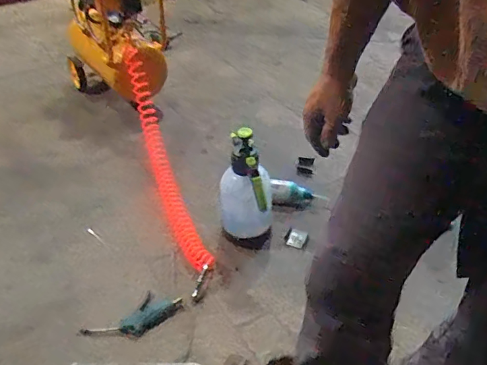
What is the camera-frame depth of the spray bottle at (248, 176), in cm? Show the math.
Edges: (243, 127), (247, 239)
Real size across the line of sight: about 29.9 cm
Size in pixels = sqrt((247 - 243)^2 + (239 - 127)^2) = 112 px
Focal length: about 450 px
Depth = focal length * real size / size in pixels = 450 * 29.9 / 112 = 120.1 cm
